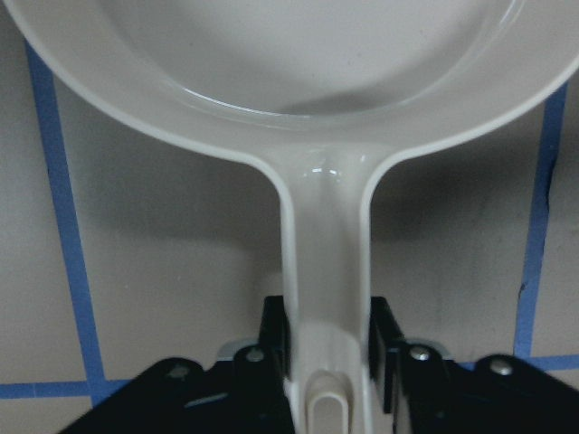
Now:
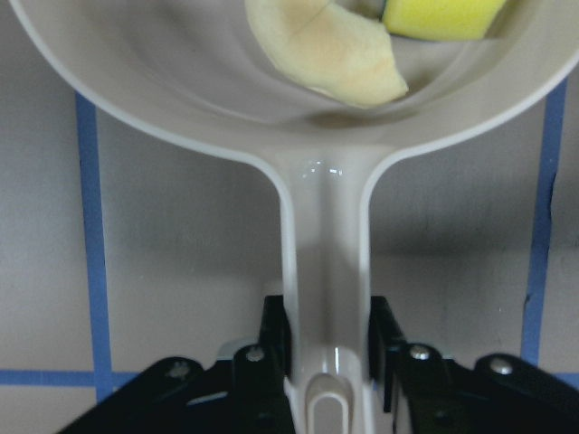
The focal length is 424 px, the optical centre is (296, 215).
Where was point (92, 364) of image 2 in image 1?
[84, 374]
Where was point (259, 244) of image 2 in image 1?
[246, 248]
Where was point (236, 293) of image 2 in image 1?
[226, 297]
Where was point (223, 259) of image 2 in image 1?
[209, 265]
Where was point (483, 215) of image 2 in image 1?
[479, 206]
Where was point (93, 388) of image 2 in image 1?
[88, 397]
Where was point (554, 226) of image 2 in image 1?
[551, 214]
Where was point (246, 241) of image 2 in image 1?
[233, 246]
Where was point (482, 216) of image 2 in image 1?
[478, 207]
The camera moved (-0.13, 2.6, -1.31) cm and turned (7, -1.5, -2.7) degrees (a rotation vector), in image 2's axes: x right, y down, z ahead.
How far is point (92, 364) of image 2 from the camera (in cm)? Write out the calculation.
Same point in image 1: (84, 374)
Lens distortion: small
Corrected for the turn = (84, 374) rotated by (-7, 1.5, 2.7) degrees = (78, 423)
Disparity in y = 423 - 364 = 59 px
Pixels from centre = 423 - 215 = 208 px
Depth = (focal length * move down - pixels from centre * move ahead) / disparity = (424 * 2.6 - 208 * (-1.31)) / 59 = (1102.4 - (-272.48)) / 59 = 1374.88 / 59 = 23.3 cm
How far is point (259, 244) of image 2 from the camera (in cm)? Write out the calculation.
Same point in image 1: (246, 248)
Lens distortion: small
Corrected for the turn = (246, 248) rotated by (-7, 1.5, 2.7) degrees = (254, 299)
Disparity in y = 299 - 244 = 55 px
Pixels from centre = 299 - 215 = 84 px
Depth = (focal length * move down - pixels from centre * move ahead) / disparity = (424 * 2.6 - 84 * (-1.31)) / 55 = (1102.4 - (-110.04)) / 55 = 1212.44 / 55 = 22.0 cm
